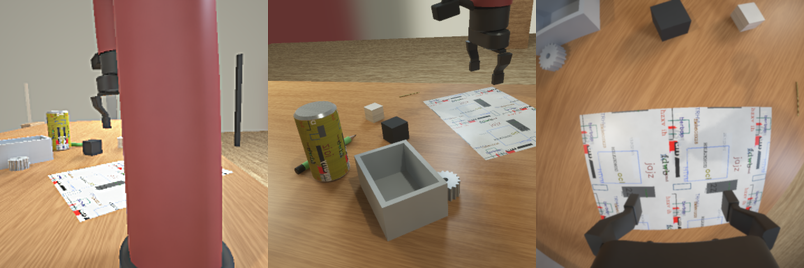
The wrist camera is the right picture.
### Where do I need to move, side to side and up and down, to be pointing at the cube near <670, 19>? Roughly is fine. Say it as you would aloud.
Left by one centimetre / up by nineteen centimetres

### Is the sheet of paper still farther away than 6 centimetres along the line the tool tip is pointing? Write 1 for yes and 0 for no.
1

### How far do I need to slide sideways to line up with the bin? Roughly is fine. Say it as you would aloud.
Left by sixteen centimetres

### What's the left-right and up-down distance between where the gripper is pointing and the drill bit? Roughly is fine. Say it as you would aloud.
Right by twenty-one centimetres / up by eleven centimetres

